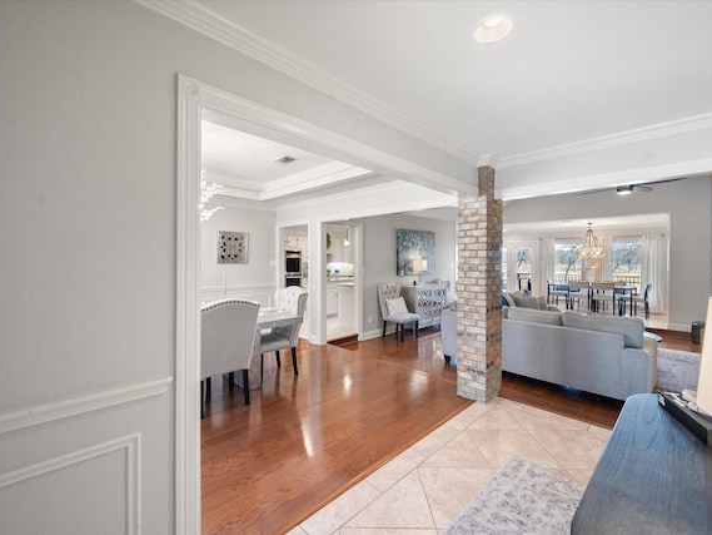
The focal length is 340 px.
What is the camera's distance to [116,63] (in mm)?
1148

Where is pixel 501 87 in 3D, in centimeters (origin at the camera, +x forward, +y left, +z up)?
(200, -85, 106)

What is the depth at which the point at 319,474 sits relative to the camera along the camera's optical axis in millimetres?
2229

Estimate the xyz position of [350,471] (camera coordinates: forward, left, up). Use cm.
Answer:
(226, 4, -136)

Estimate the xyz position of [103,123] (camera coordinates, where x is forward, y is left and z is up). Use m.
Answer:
(1.11, 0.85, 0.49)

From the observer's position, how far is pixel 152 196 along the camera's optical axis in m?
1.21

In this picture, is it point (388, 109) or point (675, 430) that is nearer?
point (675, 430)

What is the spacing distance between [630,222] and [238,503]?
1012cm

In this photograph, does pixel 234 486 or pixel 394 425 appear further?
pixel 394 425

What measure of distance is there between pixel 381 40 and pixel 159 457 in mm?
1982

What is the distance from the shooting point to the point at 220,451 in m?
2.47

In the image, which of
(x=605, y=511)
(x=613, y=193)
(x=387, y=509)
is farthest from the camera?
(x=613, y=193)

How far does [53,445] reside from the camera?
1031mm

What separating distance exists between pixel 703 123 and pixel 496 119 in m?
1.43

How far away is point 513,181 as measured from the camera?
3.32 metres

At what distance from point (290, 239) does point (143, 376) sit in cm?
684

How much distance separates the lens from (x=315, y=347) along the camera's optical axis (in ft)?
17.7

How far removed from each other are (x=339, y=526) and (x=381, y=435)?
1.00 m

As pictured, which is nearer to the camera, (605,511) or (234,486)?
(605,511)

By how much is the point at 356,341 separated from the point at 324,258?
5.21 ft

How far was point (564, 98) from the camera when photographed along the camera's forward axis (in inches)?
84.6

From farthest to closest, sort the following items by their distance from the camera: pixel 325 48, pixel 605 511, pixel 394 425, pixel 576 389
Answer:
pixel 576 389 > pixel 394 425 > pixel 325 48 > pixel 605 511

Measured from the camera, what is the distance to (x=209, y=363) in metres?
2.90
